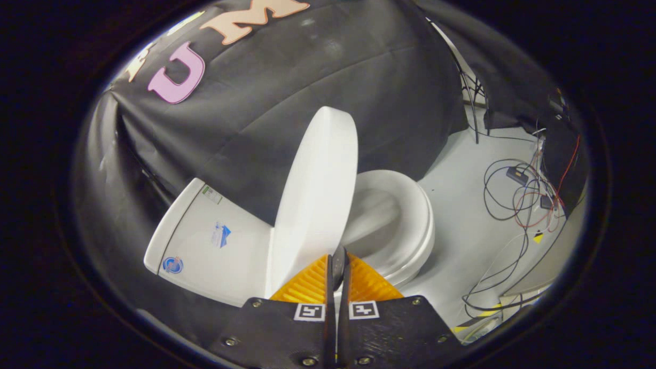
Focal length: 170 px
- So which is further, the spot at (468, 264) or the pale floor at pixel (471, 216)?
- the pale floor at pixel (471, 216)
- Which is nearer in depth, the spot at (215, 198) or the spot at (256, 191)?
- the spot at (215, 198)
- How far away from the viewer does the spot at (333, 97) sit in cm?
- 57.1 cm
- what depth is the spot at (273, 101) at
Measure in cm.
- 55.7 cm
- Does the spot at (204, 274) lie beyond 65 cm of the camera? Yes or no?
- no
- At what distance from the camera does the spot at (393, 71) appear in cm?
- 49.6 cm
- Next, the distance between the pale floor at pixel (471, 216) and the spot at (215, 198). Measure in cm.
- 96.7 cm
